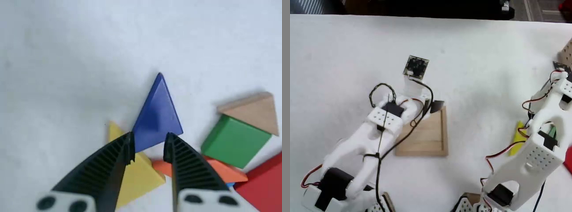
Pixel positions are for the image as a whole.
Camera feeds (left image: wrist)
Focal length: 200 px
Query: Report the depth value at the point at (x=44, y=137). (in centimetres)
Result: 16.0 cm
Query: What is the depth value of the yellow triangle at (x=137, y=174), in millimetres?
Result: 169 mm
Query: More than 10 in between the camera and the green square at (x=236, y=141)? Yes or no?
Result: No
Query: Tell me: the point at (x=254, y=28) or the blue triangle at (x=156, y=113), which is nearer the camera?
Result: The point at (x=254, y=28)
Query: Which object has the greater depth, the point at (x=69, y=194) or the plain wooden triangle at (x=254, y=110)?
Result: The plain wooden triangle at (x=254, y=110)
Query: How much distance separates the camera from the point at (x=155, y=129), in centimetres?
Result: 15.0 cm
